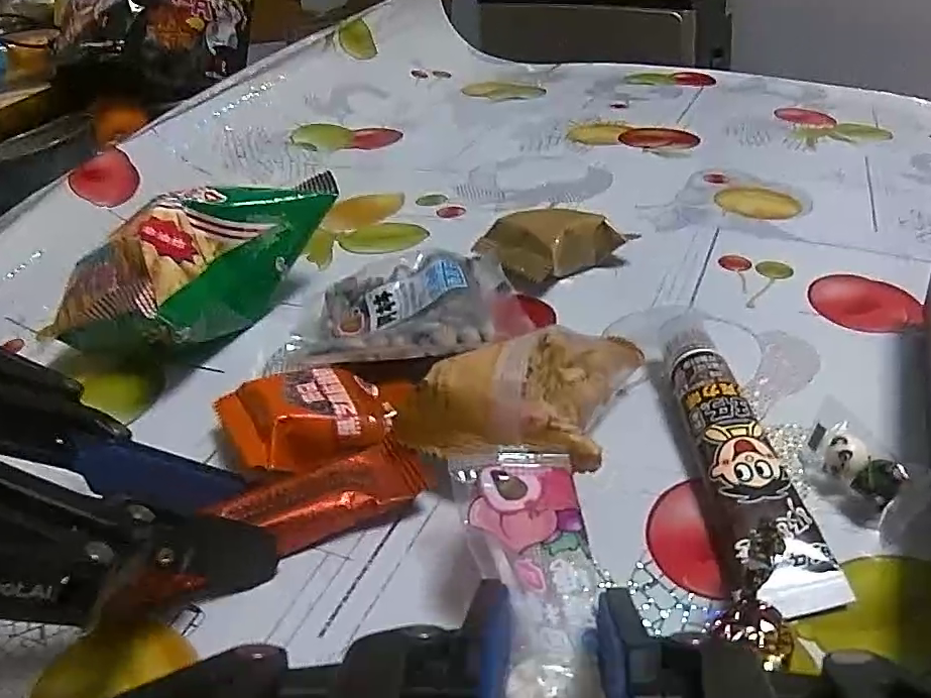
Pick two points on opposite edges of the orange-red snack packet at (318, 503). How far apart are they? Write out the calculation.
Real size ≈ 2.1 cm
Edges: (306, 473), (331, 536)
Apparent size = √((331 − 306)² + (536 − 473)²) = 68 px
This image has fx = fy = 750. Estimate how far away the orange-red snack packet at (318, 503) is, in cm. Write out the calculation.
Depth = focal length × real size ÷ apparent size = 750 × 2.1 ÷ 68 = 23.2 cm
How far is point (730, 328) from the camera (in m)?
0.318
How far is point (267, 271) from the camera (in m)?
0.335
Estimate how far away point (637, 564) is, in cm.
21.7
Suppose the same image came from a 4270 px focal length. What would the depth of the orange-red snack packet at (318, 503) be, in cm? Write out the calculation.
Depth = focal length × real size ÷ apparent size = 4270 × 2.1 ÷ 68 = 131.9 cm
